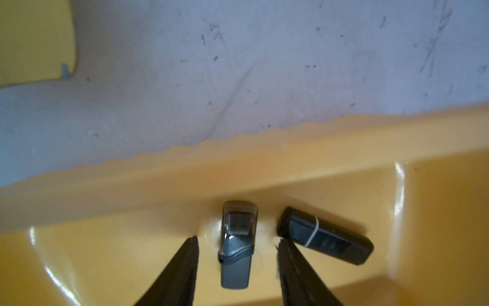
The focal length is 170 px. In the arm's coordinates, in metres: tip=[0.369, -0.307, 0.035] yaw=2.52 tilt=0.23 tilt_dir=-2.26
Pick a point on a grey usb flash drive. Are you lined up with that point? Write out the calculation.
Grey usb flash drive: pixel (235, 254)
Where the gripper would land: (240, 246)
Offset right in the image ≈ -0.003 m
Offset up in the image ≈ -0.005 m
Image right, in the arm's axes = (cos(yaw), sin(yaw)) = (cos(2.52), sin(2.52)) = (-0.813, 0.582)
Image up, in the arm's axes = (-sin(yaw), cos(yaw)) = (-0.582, -0.813)
Move = offset right · image right + offset up · image up = -0.003 · (-0.813, 0.582) + (-0.005) · (-0.582, -0.813) = (0.005, 0.002) m
New position = tip + move = (0.369, -0.307) + (0.005, 0.002) = (0.374, -0.305) m
Length of the move = √(0.005² + 0.002²) = 0.005 m
Lined up (within 0.02 m)? 0.005 < 0.02, so yes
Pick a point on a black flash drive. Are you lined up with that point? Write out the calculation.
Black flash drive: pixel (325, 238)
Where the gripper would land: (240, 246)
Offset right in the image ≈ 0.047 m
Offset up in the image ≈ 0.005 m
Image right, in the arm's axes = (cos(yaw), sin(yaw)) = (cos(2.52), sin(2.52)) = (-0.813, 0.582)
Image up, in the arm's axes = (-sin(yaw), cos(yaw)) = (-0.582, -0.813)
Move = offset right · image right + offset up · image up = 0.047 · (-0.813, 0.582) + 0.005 · (-0.582, -0.813) = (-0.041, 0.023) m
New position = tip + move = (0.369, -0.307) + (-0.041, 0.023) = (0.328, -0.284) m
Length of the move = √((-0.041)² + 0.023²) = 0.047 m
Lined up (within 0.02 m)? 0.047 ≥ 0.02, so no
